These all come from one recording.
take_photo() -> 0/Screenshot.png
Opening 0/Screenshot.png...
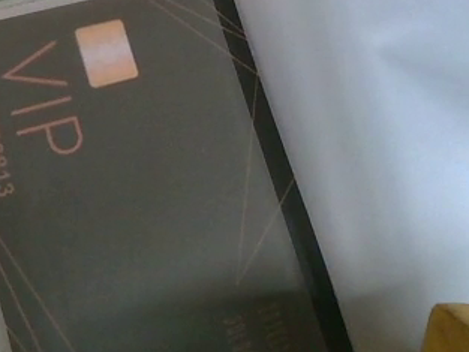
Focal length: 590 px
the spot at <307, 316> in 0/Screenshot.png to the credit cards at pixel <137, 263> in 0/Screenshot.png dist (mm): 30
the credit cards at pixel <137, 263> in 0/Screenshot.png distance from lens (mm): 98
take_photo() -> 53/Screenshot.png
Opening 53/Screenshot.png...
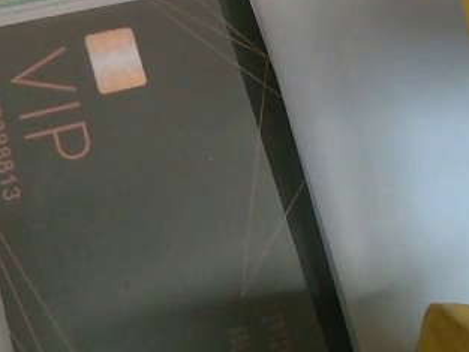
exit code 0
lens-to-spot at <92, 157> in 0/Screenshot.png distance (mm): 99
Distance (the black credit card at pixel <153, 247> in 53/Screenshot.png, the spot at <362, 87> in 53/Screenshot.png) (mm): 48
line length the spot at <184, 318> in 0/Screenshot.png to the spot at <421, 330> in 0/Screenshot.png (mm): 39
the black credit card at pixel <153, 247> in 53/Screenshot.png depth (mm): 100
